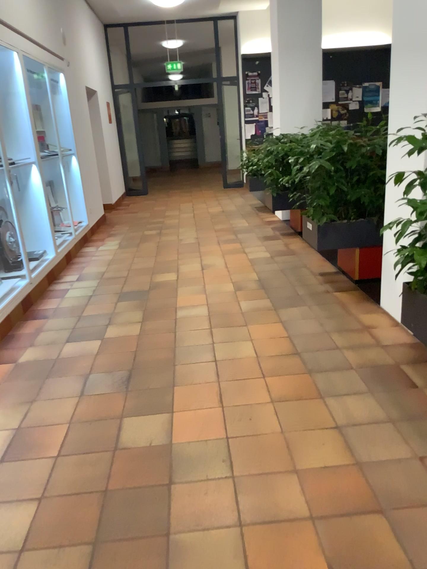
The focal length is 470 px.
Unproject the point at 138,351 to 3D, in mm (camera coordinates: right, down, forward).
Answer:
(-478, 467, 3006)

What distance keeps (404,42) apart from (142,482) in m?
2.67

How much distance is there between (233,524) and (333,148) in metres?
2.87

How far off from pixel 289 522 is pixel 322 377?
3.32 feet

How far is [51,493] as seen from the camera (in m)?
1.85

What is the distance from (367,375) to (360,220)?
1645mm

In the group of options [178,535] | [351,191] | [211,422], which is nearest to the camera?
[178,535]

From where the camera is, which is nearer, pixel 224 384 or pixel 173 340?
pixel 224 384

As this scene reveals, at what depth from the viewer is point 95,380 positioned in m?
2.69

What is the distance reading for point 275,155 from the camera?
13.4 ft

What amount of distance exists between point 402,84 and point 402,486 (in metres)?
2.21

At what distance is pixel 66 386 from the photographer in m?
2.64

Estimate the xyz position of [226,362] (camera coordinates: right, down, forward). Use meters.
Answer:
(0.08, 0.50, 2.78)

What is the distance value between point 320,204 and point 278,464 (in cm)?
229

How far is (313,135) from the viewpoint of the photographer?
3.85m

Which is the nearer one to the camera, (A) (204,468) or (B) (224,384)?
(A) (204,468)

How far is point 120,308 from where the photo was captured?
12.3ft

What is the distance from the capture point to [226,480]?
1853 millimetres

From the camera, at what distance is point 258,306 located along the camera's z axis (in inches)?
142

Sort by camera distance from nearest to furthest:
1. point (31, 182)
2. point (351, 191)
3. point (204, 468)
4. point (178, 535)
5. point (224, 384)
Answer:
point (178, 535) → point (204, 468) → point (224, 384) → point (351, 191) → point (31, 182)

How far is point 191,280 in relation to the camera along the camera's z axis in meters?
4.31

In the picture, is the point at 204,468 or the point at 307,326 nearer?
the point at 204,468

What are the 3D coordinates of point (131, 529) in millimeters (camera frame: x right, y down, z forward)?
(-286, 882, 1652)
